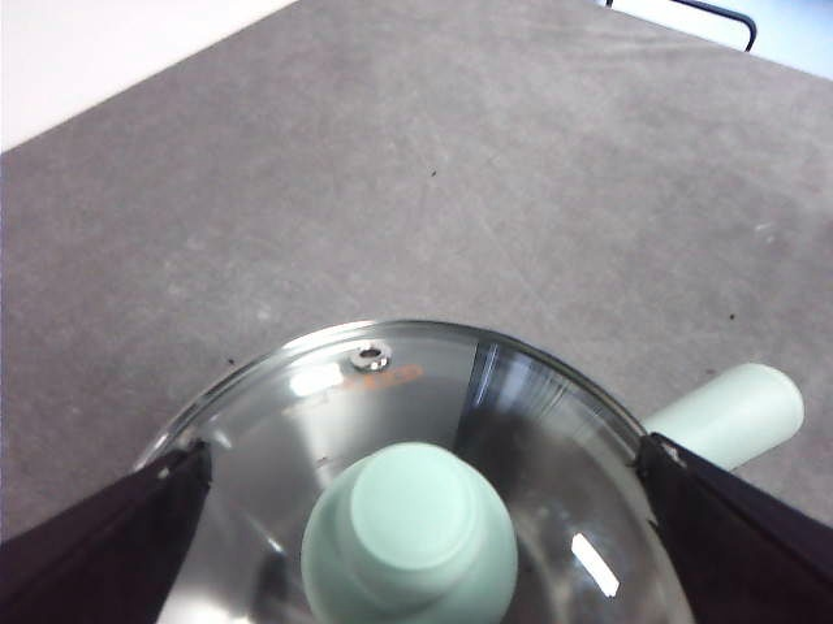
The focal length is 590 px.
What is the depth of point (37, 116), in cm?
47.9
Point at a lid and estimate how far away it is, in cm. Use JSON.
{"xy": [342, 393], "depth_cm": 18.0}
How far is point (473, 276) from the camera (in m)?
0.41
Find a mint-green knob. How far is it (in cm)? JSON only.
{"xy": [409, 538], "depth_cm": 11.6}
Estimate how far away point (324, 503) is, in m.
0.13
